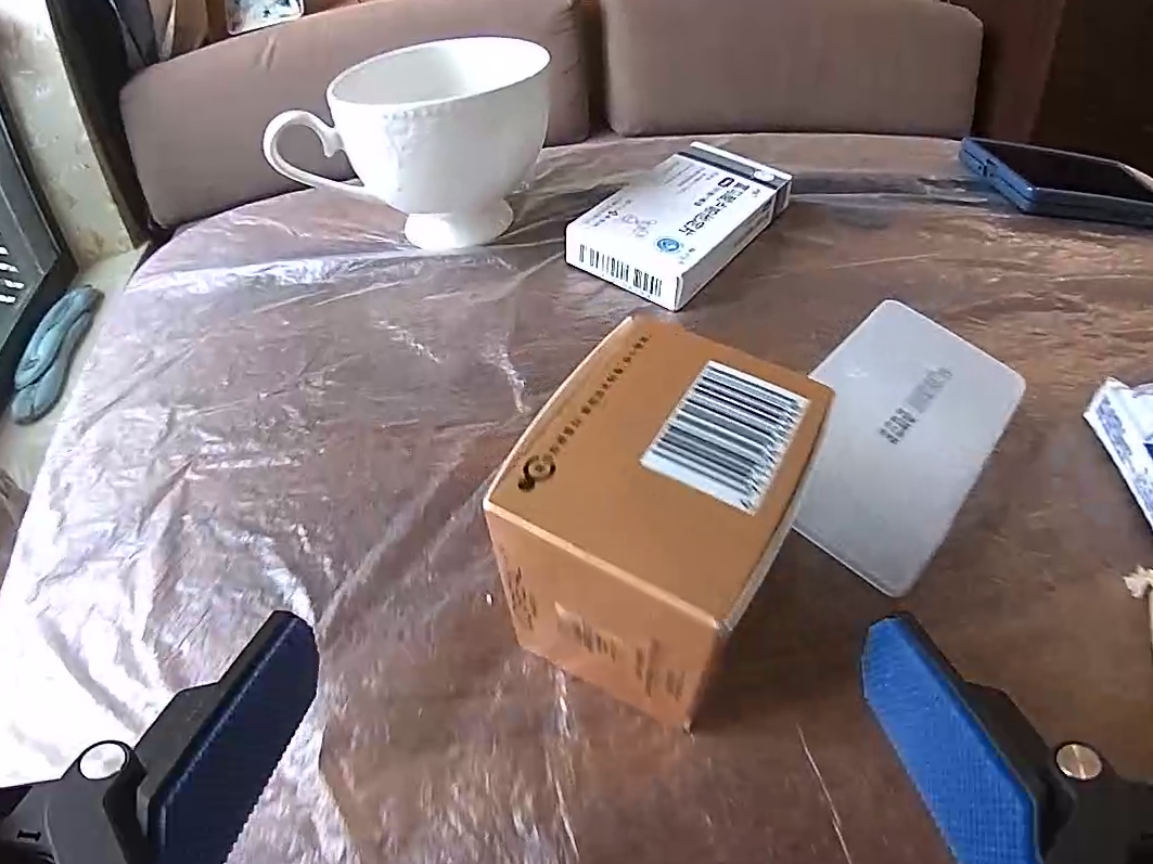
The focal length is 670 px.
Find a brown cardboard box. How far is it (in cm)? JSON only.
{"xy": [657, 510], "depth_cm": 10.8}
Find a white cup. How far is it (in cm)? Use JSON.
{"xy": [435, 136], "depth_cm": 20.5}
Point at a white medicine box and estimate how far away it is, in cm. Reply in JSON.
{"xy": [679, 233], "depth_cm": 23.5}
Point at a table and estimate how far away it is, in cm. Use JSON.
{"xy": [375, 439], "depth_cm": 19.5}
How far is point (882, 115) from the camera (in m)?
1.301
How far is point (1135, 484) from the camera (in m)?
0.162
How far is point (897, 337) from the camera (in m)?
0.184
